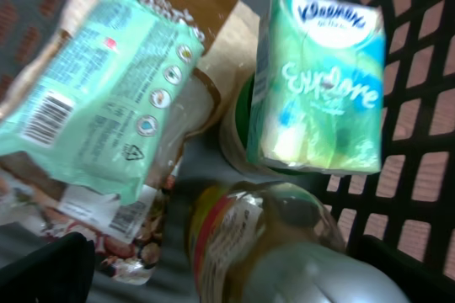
**Question:** Of the two ends of the x-interval covering the pale green packet located at (85, 125) and the teal pack located at (318, 100), which, right or left, is set by the pale green packet located at (85, 125)?
[1] left [2] right
**Answer:** 1

**Question:** If you covered the half of the photo that doesn't show the pale green packet located at (85, 125), which half would stay visible, right or left?
[1] right [2] left
**Answer:** 2

